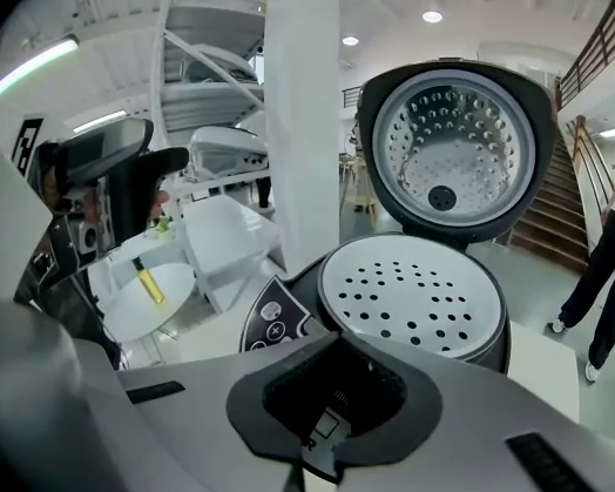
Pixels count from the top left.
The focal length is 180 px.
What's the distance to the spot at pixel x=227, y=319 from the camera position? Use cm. Along the camera's viewing axis, the spot at pixel x=227, y=319 is 41.5 cm out.
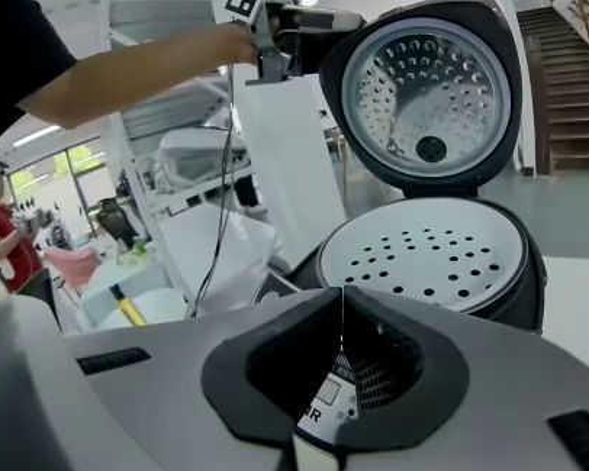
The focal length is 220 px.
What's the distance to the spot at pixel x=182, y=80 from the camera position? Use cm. Along the camera's viewing axis, the spot at pixel x=182, y=80 is 28.1 cm out.
